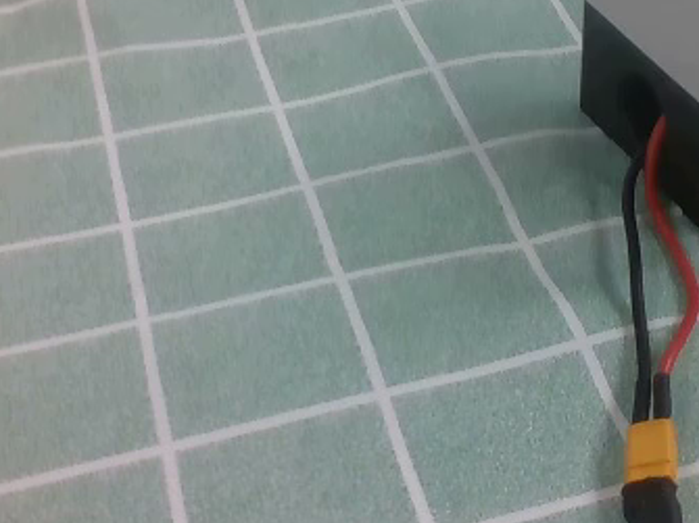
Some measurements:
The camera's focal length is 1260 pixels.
the yellow connector at (x=654, y=455) depth (from camera) ... 26 cm
distance camera to the spot at pixel (x=193, y=121) ... 37 cm
distance camera to the spot at pixel (x=531, y=438) ... 27 cm
depth order the spot at pixel (x=320, y=126) vs the spot at pixel (x=132, y=396) - farther ... The spot at pixel (x=320, y=126)
the spot at pixel (x=136, y=217) depth from viewpoint ... 34 cm
direct distance the spot at pixel (x=531, y=438)–the yellow connector at (x=654, y=455) ... 3 cm
the spot at pixel (x=322, y=263) range from camera ... 32 cm
